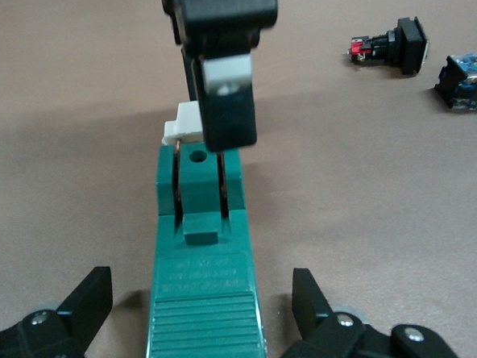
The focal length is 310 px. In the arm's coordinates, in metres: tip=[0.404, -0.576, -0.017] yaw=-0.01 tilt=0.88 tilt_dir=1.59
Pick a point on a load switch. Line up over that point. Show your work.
Load switch: pixel (203, 293)
Spot straight below the gripper: (202, 286)
Offset right in the picture ≈ 0.005 m
Offset up in the picture ≈ -0.021 m
Picture right, in the arm's axes = (cos(yaw), sin(yaw)) = (cos(-0.01), sin(-0.01)) = (1.000, -0.010)
Picture up, in the arm's axes = (-sin(yaw), cos(yaw)) = (0.010, 1.000)
Move = offset right × picture right + offset up × picture up = 0.005 × (1.000, -0.010) + (-0.021) × (0.010, 1.000) = (0.005, -0.021) m
Target = tip + move = (0.404, -0.576) + (0.005, -0.021) = (0.409, -0.597) m
Length of the move = √(0.005² + (-0.021)²) = 0.022 m
Lined up before moving (within 0.02 m)? 0.022 ≥ 0.02, so no
